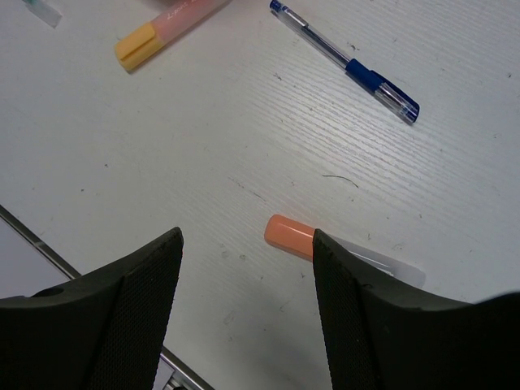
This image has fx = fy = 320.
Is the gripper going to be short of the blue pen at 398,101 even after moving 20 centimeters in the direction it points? no
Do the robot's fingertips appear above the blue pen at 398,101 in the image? no
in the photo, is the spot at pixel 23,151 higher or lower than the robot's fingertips higher
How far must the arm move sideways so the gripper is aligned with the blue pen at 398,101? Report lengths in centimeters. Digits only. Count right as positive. 10.6
